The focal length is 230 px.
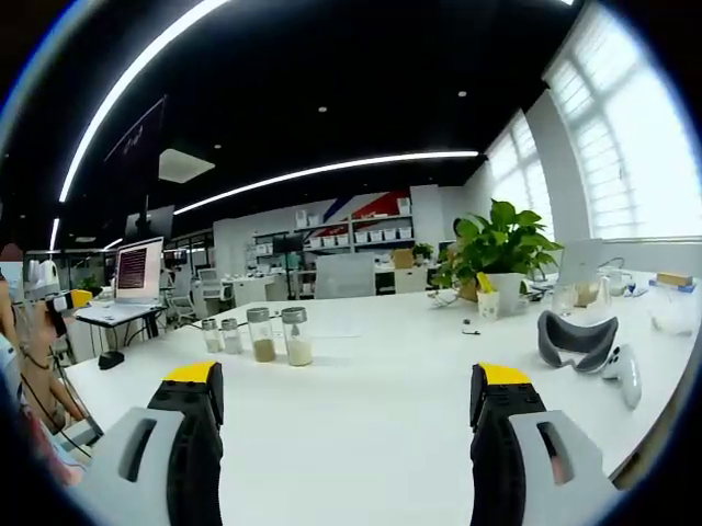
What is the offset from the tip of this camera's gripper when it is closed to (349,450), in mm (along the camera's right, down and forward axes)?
(-11, 163, 74)

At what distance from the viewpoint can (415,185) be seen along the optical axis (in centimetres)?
530.0

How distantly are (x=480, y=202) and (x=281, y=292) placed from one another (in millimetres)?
4518

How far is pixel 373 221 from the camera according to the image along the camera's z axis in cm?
540.8

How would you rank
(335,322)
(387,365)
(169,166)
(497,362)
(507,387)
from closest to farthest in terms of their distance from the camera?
(507,387), (497,362), (387,365), (335,322), (169,166)

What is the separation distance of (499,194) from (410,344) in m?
3.942

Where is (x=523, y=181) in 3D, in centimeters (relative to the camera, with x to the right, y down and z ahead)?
(244.9, -113.5, 240.5)

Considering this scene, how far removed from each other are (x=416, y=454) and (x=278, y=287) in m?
4.422

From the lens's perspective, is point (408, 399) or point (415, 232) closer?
point (408, 399)

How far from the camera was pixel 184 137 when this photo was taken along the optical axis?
6.982 feet

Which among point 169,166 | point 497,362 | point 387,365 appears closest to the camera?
point 497,362

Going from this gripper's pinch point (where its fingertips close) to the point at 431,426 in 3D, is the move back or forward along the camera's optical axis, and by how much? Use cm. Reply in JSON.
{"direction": "forward", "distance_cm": 9.7}

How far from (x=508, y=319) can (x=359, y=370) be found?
46.4 cm

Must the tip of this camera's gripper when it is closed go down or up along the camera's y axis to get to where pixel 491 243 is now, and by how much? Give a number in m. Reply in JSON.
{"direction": "up", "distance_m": 0.113}

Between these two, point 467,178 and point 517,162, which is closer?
point 517,162

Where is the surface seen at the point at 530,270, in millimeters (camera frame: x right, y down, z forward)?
(569, 25, 561)

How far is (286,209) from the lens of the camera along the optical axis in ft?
19.165

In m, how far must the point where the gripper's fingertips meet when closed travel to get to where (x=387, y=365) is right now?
0.343

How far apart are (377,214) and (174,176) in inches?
173.33

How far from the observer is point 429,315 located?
746 millimetres

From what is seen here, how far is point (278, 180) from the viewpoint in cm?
409.7

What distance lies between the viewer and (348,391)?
1.128ft

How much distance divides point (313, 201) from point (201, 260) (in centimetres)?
348.6

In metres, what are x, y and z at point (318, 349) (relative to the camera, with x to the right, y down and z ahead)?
(-0.077, 0.220, 0.554)

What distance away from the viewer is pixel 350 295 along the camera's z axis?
161.7 cm

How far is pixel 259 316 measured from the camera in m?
0.481

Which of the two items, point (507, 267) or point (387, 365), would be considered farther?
point (507, 267)
